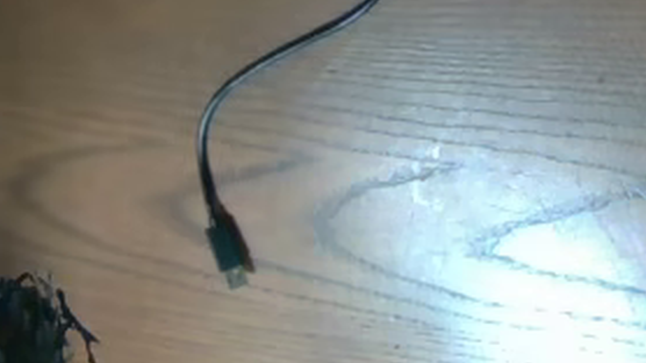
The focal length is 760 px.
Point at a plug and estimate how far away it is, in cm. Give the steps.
Position in the image: (226, 240)
Edge pixels: (213, 204), (243, 285)
Size in the image = sqrt((243 - 213)**2 + (285 - 204)**2) = 86 px
True size ~ 5.2 cm
Distance from the camera = focal length * true size / size in the image = 760 * 5.2 / 86 = 46.0 cm
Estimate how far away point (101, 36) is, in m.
0.441
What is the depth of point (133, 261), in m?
0.473
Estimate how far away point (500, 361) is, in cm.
42.2
